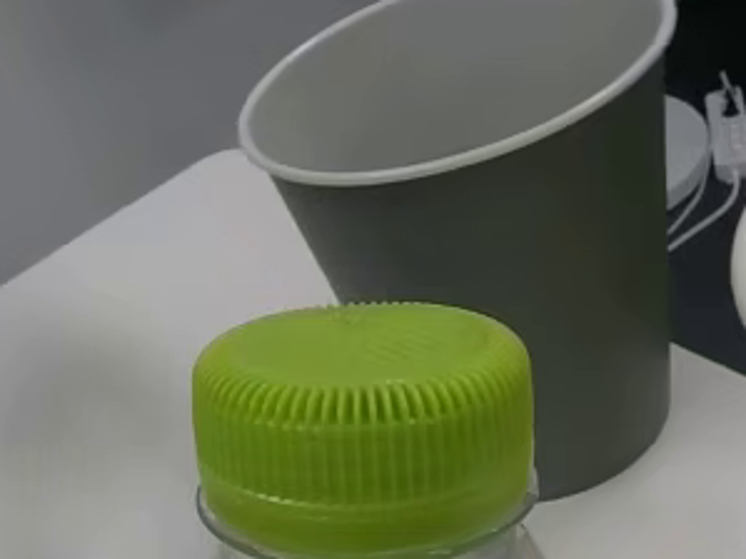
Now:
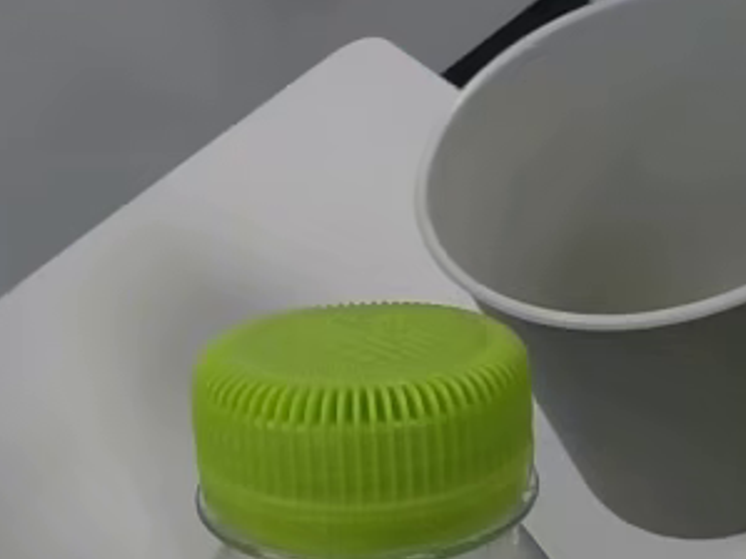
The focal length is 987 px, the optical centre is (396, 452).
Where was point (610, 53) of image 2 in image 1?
[422, 38]
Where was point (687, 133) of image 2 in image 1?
[499, 119]
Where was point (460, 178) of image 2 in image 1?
[285, 129]
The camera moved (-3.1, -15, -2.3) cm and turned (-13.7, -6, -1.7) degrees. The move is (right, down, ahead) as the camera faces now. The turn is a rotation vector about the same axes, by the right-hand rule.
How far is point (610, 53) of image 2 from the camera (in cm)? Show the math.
In image 1: (422, 38)
Lens distortion: small
Without the rotation = (422, 38) rotated by (13.7, 6, 1.7) degrees = (556, -281)
Parallax in y = -281 - 53 = -334 px
Pixels from centre = -281 - 452 = -733 px
Depth = (focal length * move down - pixels from centre * move ahead) / parallax = (987 * (-15) - (-733) * (-2.3)) / (-334) = (-14805 - 1685.9) / (-334) = -16490.9 / (-334) = 49.4 cm
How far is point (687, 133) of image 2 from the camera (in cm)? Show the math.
In image 1: (499, 119)
Lens distortion: small
Without the rotation = (499, 119) rotated by (13.7, 6, 1.7) degrees = (640, -177)
Parallax in y = -177 - 133 = -310 px
Pixels from centre = -177 - 452 = -629 px
Depth = (focal length * move down - pixels from centre * move ahead) / parallax = (987 * (-15) - (-629) * (-2.3)) / (-310) = (-14805 - 1446.7) / (-310) = -16251.7 / (-310) = 52.4 cm
